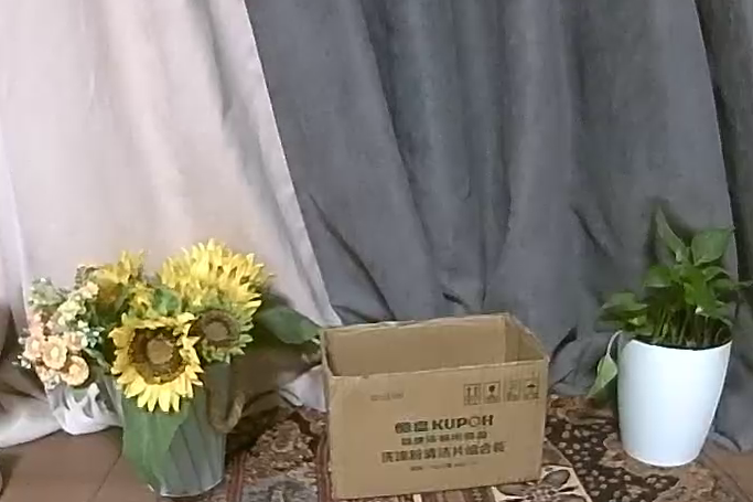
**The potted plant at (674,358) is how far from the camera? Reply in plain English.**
I'd estimate 63.9 cm.

